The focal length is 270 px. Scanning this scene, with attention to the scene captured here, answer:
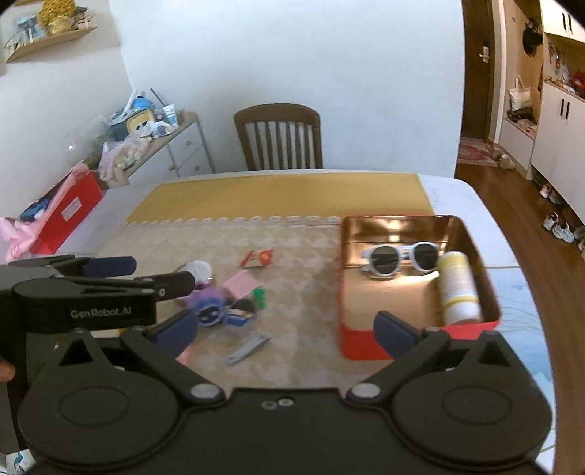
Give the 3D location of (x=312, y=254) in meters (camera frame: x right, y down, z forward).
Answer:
(0.038, 0.006, 0.411)

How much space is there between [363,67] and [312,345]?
1114mm

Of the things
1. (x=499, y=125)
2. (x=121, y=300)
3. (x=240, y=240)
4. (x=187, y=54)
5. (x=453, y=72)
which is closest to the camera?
(x=121, y=300)

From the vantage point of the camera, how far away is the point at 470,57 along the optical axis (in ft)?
5.543

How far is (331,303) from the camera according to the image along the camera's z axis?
1.121 ft

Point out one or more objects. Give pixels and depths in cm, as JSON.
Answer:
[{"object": "pale yellow bottle", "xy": [459, 289], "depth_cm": 26.1}, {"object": "purple toy", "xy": [208, 306], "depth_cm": 31.6}, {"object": "beige patterned cloth", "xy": [299, 292], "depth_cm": 36.1}]

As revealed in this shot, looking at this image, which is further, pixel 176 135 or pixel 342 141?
pixel 342 141

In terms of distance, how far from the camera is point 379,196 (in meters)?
0.491

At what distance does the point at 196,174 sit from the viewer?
1.235 metres

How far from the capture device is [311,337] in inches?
12.20

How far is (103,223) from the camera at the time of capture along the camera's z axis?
2.003ft

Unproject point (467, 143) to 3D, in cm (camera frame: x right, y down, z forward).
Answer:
(190.8, -113.0, 224.8)

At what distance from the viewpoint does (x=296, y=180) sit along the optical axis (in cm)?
57.5

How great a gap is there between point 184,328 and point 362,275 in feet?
0.970

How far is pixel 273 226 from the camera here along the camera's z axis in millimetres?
472

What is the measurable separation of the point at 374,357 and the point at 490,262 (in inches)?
10.11

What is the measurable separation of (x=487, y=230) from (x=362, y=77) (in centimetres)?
89.9

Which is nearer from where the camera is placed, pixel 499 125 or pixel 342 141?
pixel 342 141
